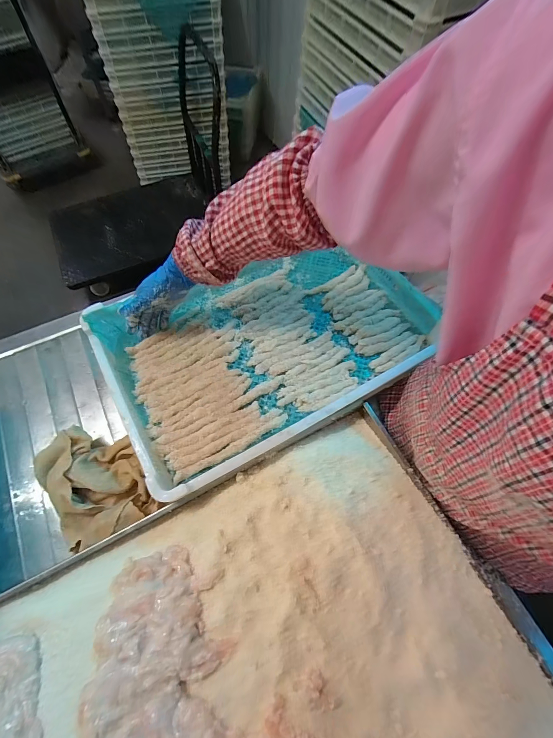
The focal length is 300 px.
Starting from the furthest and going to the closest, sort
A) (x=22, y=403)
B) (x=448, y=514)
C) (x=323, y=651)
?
(x=22, y=403), (x=448, y=514), (x=323, y=651)

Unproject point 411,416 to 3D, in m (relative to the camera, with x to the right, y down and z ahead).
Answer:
(0.217, 0.085, 0.488)

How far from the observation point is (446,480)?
36.5cm

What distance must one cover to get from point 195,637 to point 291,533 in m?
0.17

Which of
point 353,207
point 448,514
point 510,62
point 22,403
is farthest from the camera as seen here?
point 22,403

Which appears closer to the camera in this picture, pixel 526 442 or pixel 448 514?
pixel 526 442

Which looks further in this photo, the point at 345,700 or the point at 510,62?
the point at 345,700

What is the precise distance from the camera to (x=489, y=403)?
27.2 cm

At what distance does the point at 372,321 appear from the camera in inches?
24.10

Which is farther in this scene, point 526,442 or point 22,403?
point 22,403

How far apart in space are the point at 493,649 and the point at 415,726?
0.14 metres

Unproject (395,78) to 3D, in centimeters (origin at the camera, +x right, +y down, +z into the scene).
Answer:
(8.9, -21.8, 26.1)

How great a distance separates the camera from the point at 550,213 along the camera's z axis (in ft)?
0.66

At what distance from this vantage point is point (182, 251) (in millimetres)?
461

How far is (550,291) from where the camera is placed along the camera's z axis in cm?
20.7

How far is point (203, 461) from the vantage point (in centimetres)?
46.7

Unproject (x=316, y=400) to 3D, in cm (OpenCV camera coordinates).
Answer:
(6.9, 6.3, 52.2)

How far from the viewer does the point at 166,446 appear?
47.5cm

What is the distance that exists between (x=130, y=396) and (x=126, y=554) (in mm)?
256

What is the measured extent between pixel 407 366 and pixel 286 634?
1.448 feet

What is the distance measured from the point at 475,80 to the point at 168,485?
1.750 feet

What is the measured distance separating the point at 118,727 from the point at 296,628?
0.22 m

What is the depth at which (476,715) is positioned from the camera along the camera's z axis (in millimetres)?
313
